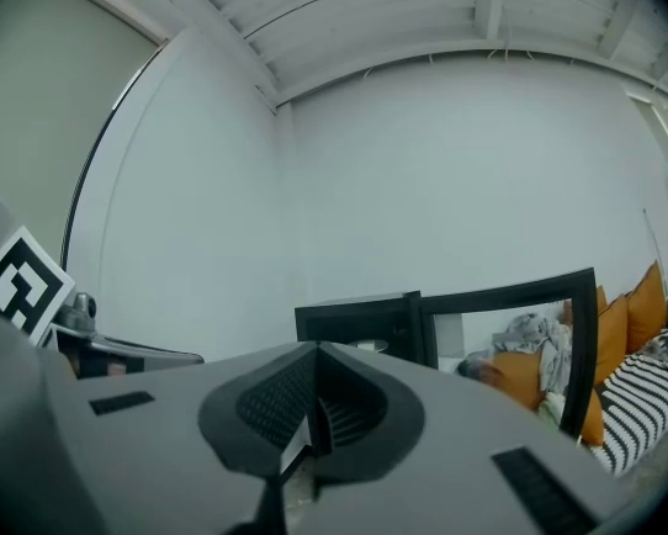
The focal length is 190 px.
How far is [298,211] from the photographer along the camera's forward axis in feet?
3.82

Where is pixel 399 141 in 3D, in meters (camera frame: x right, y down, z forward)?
(0.425, -0.786, 0.995)

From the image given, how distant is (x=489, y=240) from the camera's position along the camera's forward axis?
805 mm

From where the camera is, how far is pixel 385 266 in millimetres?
973

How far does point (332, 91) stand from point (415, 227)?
54.23 inches

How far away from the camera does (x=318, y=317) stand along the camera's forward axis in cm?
55.9

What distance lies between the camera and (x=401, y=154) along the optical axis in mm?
986

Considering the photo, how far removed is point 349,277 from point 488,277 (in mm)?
732

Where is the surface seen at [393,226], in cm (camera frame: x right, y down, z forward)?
(32.6, -22.2, 97.5)

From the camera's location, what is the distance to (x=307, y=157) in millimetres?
1203

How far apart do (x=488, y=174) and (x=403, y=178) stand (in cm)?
50.2

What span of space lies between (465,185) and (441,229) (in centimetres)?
30.1

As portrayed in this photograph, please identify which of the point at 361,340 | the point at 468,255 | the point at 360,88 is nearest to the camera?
the point at 361,340

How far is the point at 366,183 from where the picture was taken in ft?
3.43

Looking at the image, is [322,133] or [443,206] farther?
[322,133]

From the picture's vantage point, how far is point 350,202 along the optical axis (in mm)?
1066

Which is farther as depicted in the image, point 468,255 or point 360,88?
point 360,88

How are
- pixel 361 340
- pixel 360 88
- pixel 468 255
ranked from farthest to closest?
pixel 360 88, pixel 468 255, pixel 361 340

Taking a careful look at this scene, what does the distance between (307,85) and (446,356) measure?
77.09 inches

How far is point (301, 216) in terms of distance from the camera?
1164 mm

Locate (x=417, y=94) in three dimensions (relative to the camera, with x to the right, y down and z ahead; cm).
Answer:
(62.2, -122.9, 96.8)

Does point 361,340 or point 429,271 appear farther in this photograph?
point 429,271

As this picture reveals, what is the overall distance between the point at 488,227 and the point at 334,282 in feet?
2.92
